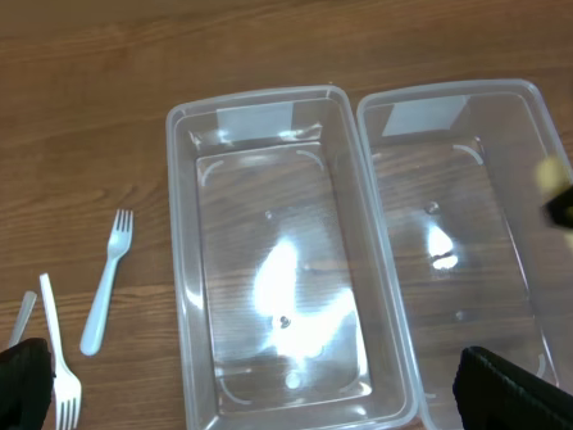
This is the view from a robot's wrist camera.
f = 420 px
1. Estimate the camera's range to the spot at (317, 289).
18.0 inches
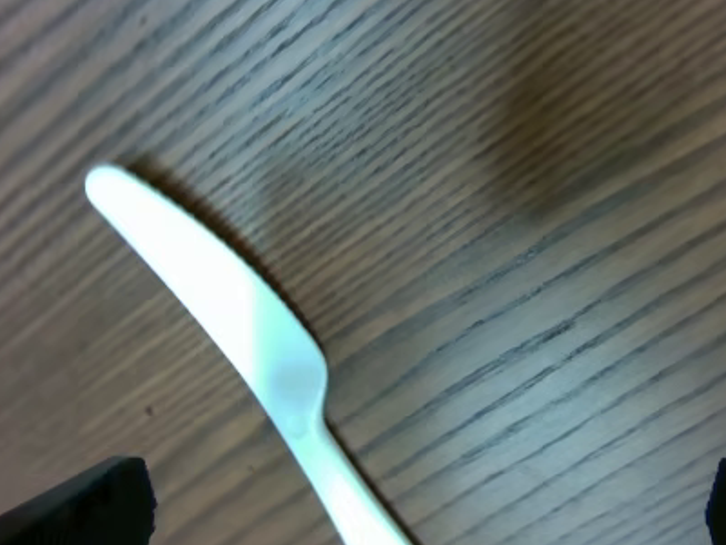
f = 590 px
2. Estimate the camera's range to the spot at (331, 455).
6.5 inches
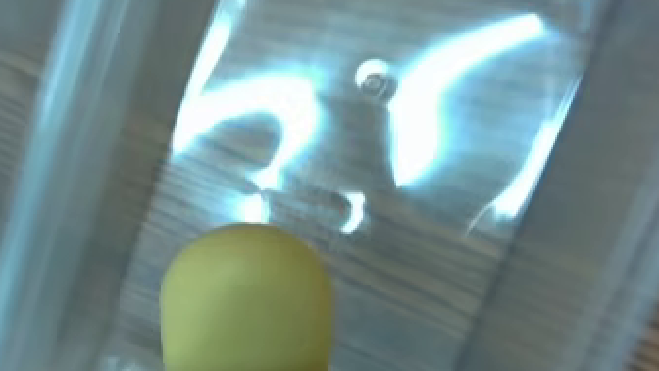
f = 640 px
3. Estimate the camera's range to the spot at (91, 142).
11.6 inches
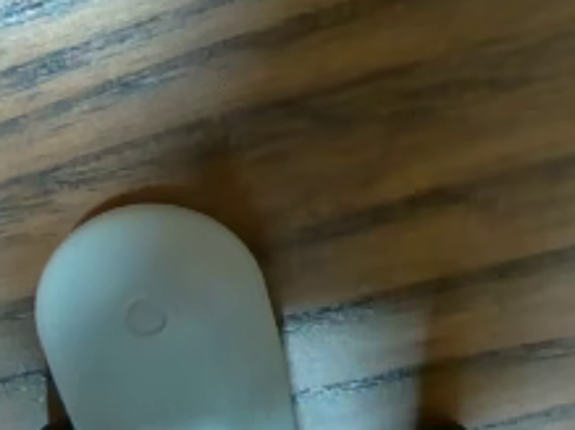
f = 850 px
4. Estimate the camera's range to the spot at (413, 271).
3.4 inches
